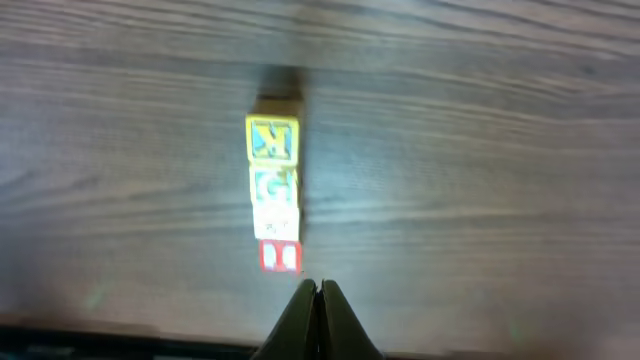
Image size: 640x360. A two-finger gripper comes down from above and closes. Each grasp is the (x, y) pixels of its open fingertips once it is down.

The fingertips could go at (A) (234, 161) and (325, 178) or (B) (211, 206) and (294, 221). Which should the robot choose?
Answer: A

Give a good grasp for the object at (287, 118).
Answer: [[243, 183], [317, 186]]

